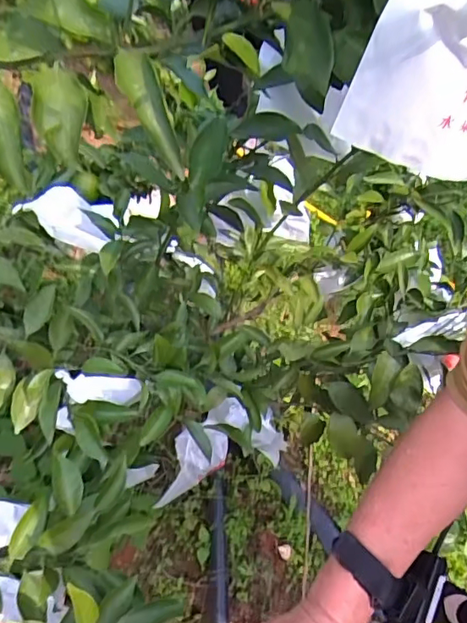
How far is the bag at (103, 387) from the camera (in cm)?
73.7
